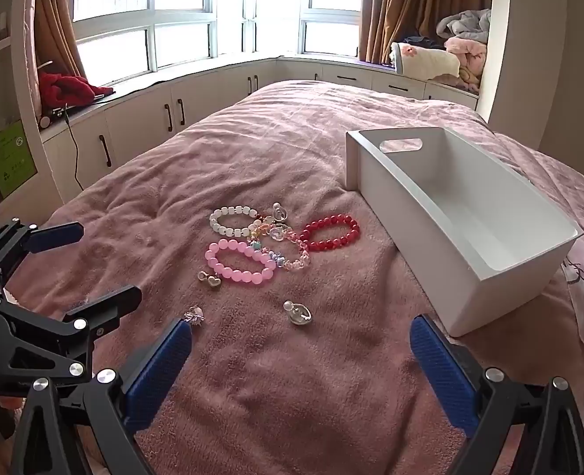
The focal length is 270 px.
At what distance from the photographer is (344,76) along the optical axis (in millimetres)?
1614

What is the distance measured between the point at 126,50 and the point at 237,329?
1874mm

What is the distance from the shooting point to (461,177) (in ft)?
1.164

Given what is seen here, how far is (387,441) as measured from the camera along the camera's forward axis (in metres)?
0.161

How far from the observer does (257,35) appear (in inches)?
84.61

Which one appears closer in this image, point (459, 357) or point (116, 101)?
point (459, 357)

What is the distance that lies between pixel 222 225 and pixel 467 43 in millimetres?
1915

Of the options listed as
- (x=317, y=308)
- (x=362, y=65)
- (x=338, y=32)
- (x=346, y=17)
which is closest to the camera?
(x=317, y=308)

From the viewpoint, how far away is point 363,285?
27.0cm

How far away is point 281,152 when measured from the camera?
0.483 metres

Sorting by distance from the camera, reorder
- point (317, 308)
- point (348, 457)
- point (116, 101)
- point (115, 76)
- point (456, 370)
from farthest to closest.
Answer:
1. point (115, 76)
2. point (116, 101)
3. point (317, 308)
4. point (348, 457)
5. point (456, 370)

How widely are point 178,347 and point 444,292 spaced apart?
221mm

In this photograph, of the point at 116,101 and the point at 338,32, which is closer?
the point at 116,101

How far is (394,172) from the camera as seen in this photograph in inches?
10.32

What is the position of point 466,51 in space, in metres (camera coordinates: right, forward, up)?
(1.123, 1.179, 1.227)

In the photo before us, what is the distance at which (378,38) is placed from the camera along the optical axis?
5.409ft

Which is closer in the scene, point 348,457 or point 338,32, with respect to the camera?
point 348,457

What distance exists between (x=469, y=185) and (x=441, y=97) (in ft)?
5.055

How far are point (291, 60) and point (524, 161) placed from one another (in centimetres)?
169.1

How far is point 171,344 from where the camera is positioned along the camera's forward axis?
0.302ft

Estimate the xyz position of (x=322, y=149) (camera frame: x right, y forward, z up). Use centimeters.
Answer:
(5.9, 50.1, 17.0)

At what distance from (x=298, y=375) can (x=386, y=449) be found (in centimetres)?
10.1

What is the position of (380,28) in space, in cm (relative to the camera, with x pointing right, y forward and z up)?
(68.2, 158.6, 165.9)
